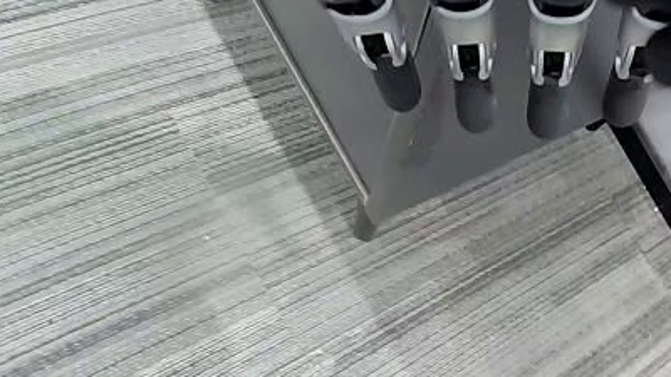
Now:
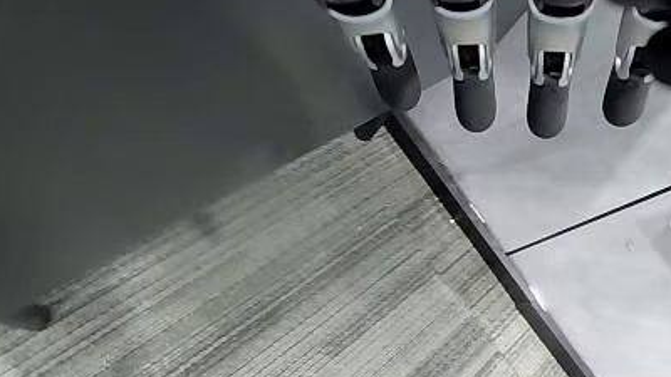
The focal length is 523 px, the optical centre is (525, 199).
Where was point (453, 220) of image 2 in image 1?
[657, 208]
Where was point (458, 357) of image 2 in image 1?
[656, 329]
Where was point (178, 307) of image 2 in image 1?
[453, 242]
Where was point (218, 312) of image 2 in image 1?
[480, 252]
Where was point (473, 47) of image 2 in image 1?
on the gripper
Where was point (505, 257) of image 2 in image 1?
out of view
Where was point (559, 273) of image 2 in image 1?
out of view
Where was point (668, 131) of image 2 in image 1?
out of view
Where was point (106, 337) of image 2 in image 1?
[406, 256]
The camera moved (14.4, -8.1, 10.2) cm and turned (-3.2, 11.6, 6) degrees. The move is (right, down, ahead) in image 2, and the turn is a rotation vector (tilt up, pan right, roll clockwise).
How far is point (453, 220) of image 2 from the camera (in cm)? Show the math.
In image 1: (657, 208)
Lens distortion: small
With the camera's turn undone = (657, 208) rotated by (3.2, -11.6, -6) degrees = (547, 171)
Disparity in x = 547 − 453 = 94 px
Pixels from centre = 547 − 525 = 22 px
Depth = (focal length × move right − pixels from centre × move ahead) / disparity = (523 × 14.4 − 22 × 10.2) / 94 = (7531.2 − 224.4) / 94 = 7306.8 / 94 = 77.7 cm
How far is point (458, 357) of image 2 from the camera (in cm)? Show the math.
In image 1: (656, 329)
Lens distortion: small
With the camera's turn undone = (656, 329) rotated by (3.2, -11.6, -6) degrees = (558, 286)
Disparity in x = 558 − 458 = 100 px
Pixels from centre = 558 − 525 = 33 px
Depth = (focal length × move right − pixels from centre × move ahead) / disparity = (523 × 14.4 − 33 × 10.2) / 100 = (7531.2 − 336.6) / 100 = 7194.6 / 100 = 71.9 cm
